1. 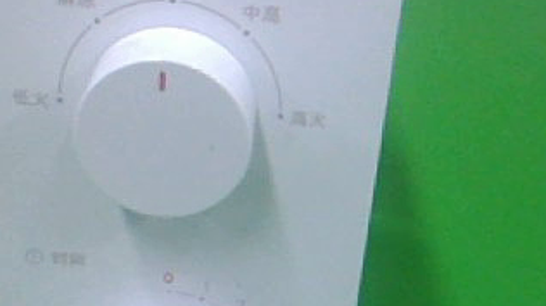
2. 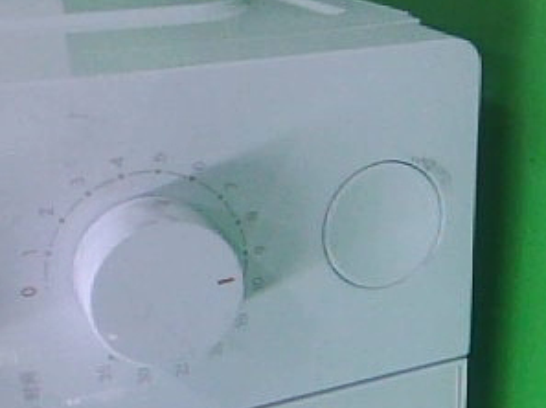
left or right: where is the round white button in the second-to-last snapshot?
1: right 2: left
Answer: 2
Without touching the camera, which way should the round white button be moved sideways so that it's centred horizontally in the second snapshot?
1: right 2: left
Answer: 2
